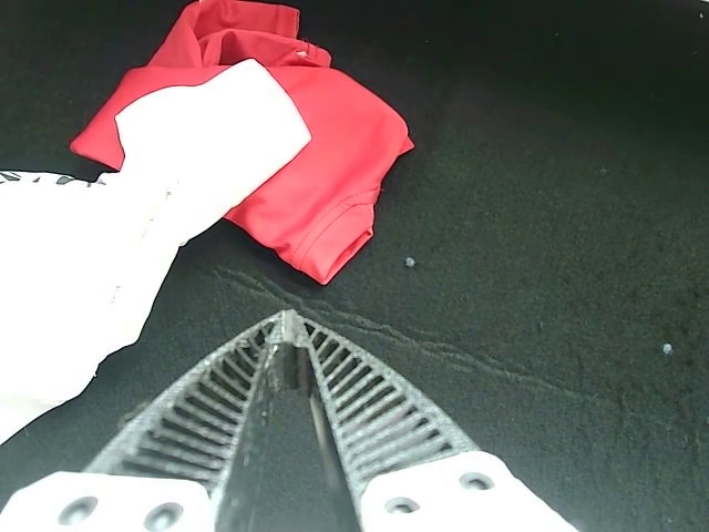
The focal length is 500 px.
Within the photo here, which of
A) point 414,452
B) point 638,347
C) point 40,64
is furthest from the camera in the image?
point 40,64

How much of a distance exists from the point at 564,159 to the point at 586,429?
174mm

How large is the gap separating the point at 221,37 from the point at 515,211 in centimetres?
27.5

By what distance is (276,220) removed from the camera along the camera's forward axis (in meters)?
0.35

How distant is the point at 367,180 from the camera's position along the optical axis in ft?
1.15

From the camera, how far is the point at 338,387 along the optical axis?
10.4 centimetres

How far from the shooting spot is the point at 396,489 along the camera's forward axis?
7.7 cm

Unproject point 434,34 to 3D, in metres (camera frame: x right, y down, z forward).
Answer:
(0.074, -0.177, 0.400)

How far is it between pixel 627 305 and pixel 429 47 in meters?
0.24

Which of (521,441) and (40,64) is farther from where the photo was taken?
(40,64)

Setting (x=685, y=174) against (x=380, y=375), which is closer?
(x=380, y=375)

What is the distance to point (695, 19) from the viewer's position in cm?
34.3

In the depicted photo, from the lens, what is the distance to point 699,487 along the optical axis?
0.903 ft

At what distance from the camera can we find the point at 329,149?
0.35m

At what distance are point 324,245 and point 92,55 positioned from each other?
336 millimetres

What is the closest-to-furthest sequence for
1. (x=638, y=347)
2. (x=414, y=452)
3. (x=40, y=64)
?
1. (x=414, y=452)
2. (x=638, y=347)
3. (x=40, y=64)

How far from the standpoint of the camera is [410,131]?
1.256 feet

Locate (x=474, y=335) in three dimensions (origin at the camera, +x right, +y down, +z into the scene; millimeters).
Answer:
(87, 49, 330)

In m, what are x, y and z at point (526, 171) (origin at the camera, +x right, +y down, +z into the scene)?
(0.128, -0.061, 0.349)

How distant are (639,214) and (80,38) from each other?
525 millimetres

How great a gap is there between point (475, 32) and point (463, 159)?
10.6cm

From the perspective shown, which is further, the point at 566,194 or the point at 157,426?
the point at 566,194

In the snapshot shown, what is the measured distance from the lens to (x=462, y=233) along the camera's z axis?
350 mm
